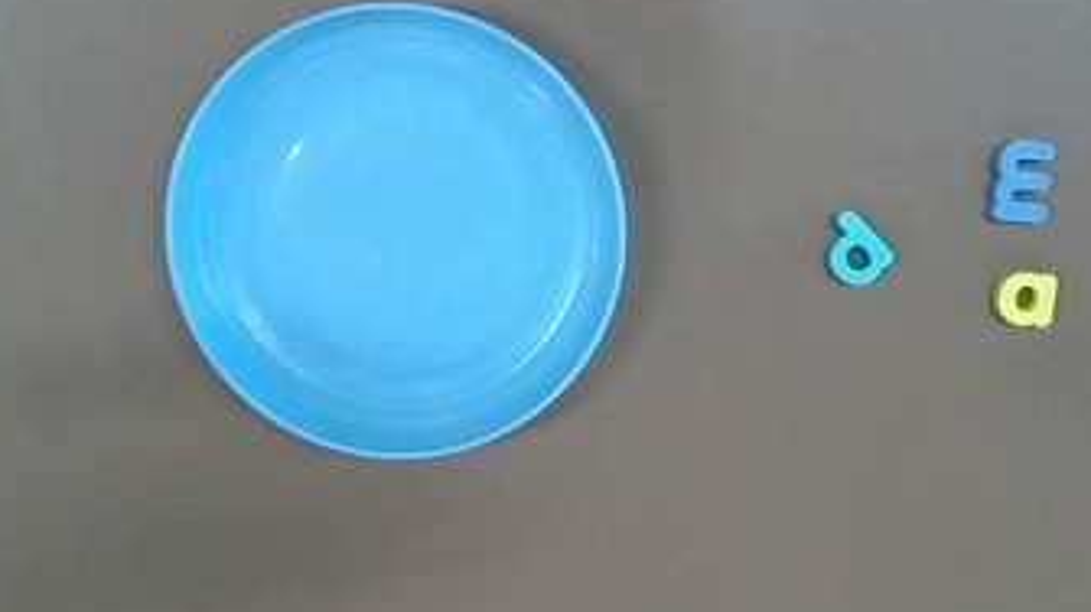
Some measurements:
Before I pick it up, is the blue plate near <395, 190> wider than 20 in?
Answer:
no
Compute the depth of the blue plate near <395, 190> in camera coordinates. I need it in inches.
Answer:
21.9 in
